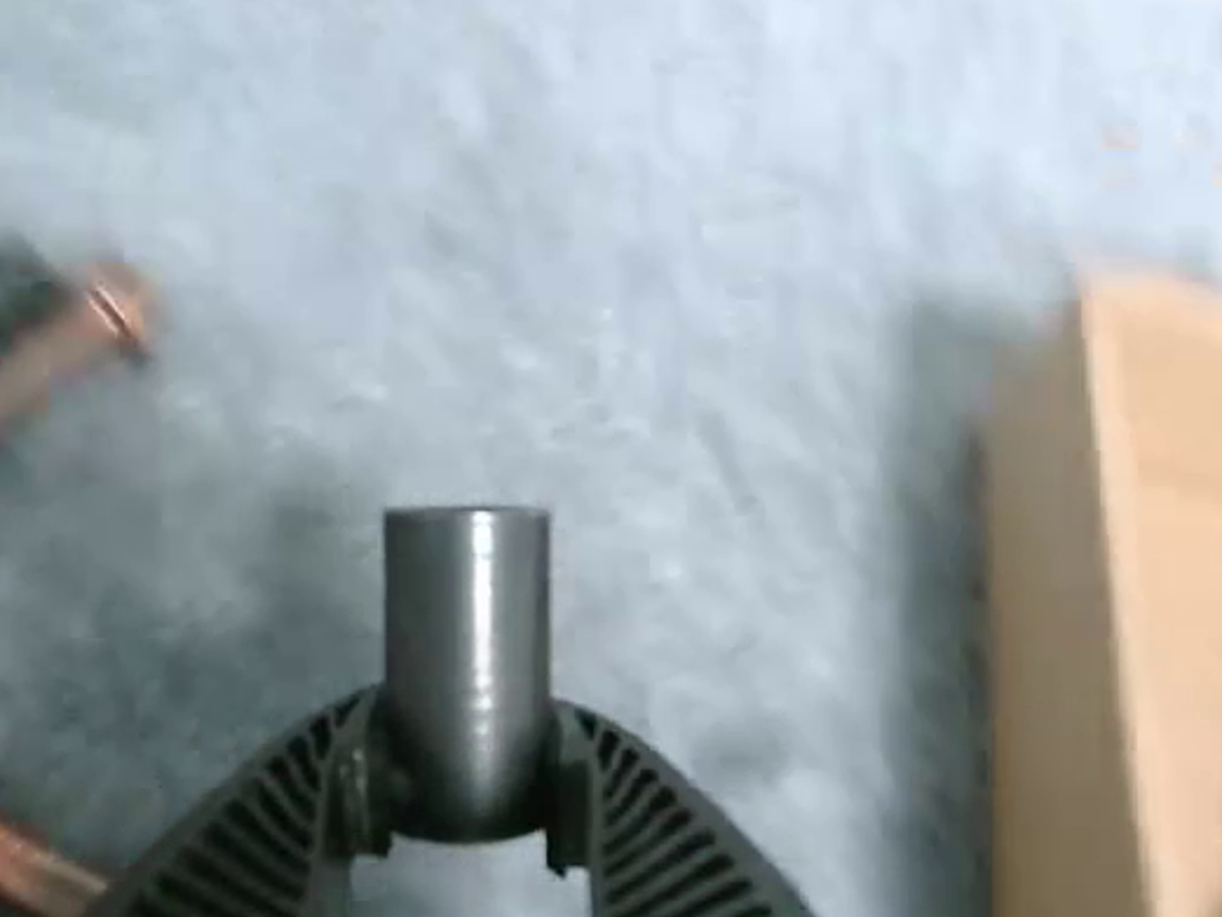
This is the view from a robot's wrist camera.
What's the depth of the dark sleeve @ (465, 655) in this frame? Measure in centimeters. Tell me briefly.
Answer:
Along the camera's viewing axis, the dark sleeve @ (465, 655) is 11.0 centimeters out.
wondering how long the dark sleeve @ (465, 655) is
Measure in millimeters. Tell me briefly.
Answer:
The true length of the dark sleeve @ (465, 655), not its pixel size, is 36 millimeters.
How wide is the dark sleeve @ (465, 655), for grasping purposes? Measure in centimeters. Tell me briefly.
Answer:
The physical width of the dark sleeve @ (465, 655) comes out to 1.8 centimeters.
